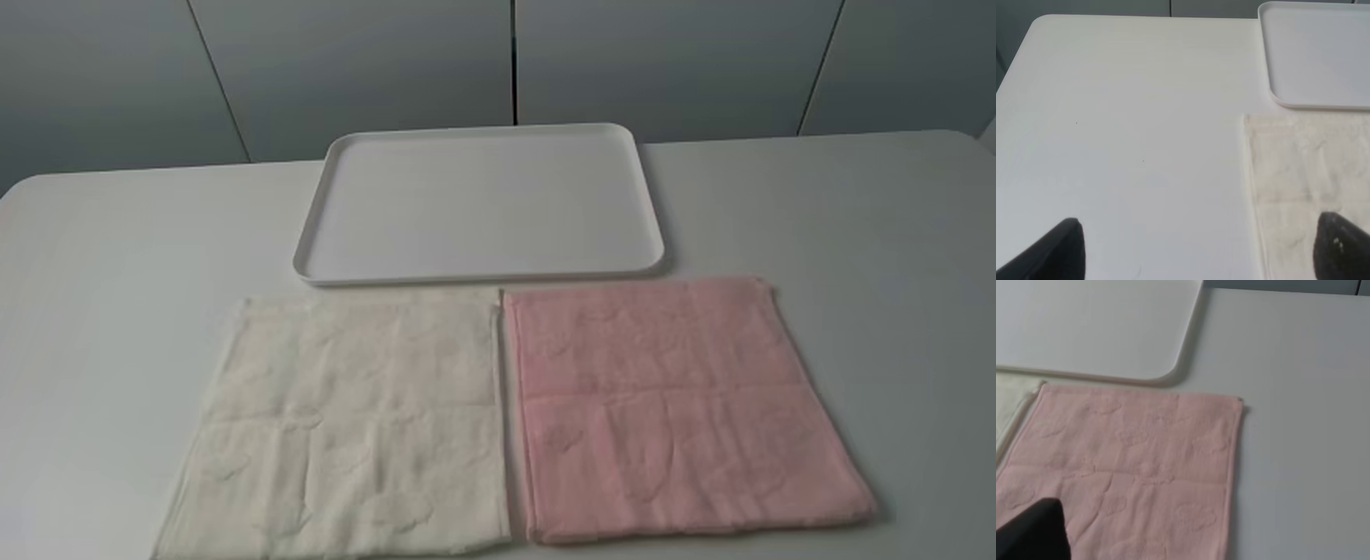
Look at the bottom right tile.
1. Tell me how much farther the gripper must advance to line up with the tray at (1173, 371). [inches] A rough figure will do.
15 inches.
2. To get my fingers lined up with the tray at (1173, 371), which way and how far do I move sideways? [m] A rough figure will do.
Left by 0.04 metres.
